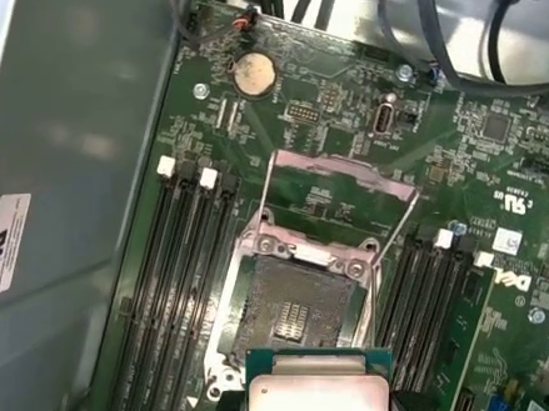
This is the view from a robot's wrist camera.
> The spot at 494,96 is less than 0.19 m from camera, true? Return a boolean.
False
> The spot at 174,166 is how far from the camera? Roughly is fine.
0.24 m.
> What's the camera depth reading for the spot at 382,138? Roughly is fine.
0.25 m.
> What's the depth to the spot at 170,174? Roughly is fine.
0.23 m.
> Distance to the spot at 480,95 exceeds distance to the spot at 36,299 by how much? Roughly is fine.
0.07 m.
